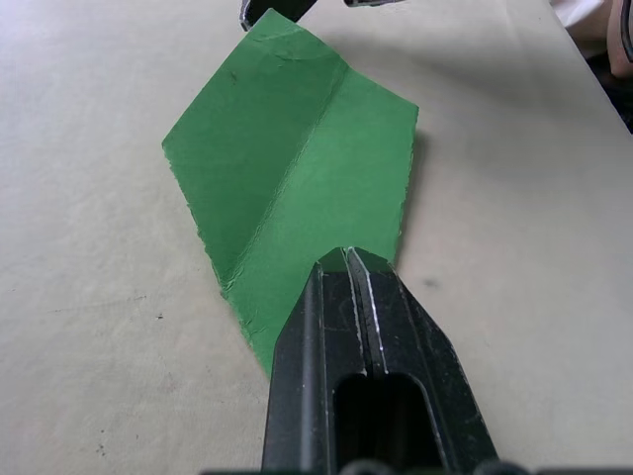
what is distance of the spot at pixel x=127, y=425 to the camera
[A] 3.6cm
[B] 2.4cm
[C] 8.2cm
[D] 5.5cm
C
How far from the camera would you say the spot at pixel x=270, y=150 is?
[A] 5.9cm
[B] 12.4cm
B
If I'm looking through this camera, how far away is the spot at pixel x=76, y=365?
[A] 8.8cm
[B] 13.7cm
A
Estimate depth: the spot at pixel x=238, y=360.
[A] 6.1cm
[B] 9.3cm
B
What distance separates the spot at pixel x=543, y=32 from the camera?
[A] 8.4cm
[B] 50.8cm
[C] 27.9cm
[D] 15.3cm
C
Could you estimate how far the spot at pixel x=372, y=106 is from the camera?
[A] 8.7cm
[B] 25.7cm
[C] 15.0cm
C
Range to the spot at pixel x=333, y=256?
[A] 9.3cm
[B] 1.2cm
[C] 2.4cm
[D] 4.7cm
A
